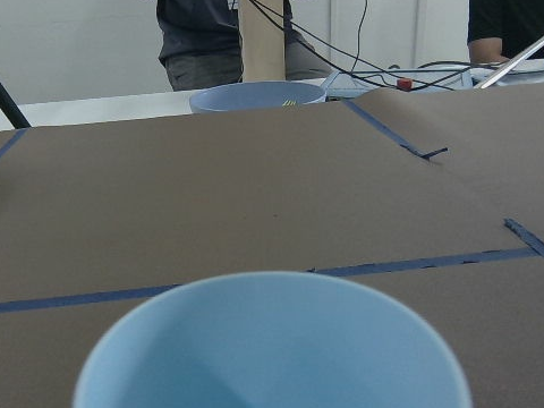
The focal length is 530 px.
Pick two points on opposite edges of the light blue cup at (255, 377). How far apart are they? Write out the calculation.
Actual size ≈ 8.8 cm
Opposite edges: (79, 377), (464, 377)
Size in the image = 464 − 79 = 385 px
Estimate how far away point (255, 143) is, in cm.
53.2
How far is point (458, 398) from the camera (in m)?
0.12
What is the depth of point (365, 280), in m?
0.29
